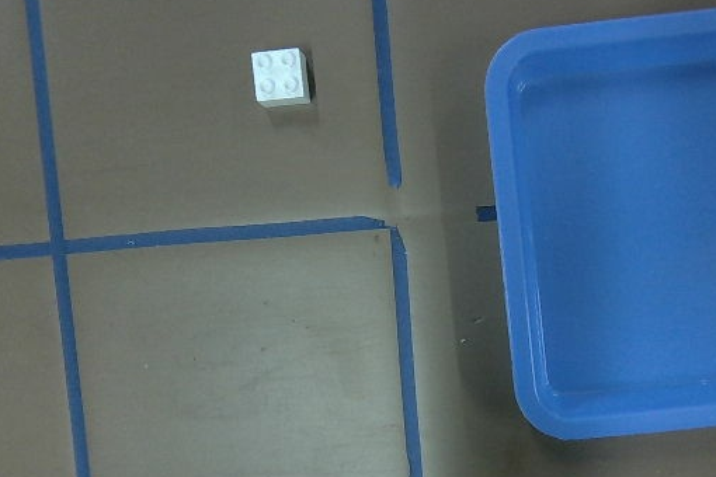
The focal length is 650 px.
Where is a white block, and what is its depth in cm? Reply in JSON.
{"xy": [280, 69], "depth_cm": 43.0}
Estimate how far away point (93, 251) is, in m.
0.46
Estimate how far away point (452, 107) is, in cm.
44.7
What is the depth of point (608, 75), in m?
0.44
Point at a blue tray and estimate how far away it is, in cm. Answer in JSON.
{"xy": [691, 160], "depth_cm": 44.4}
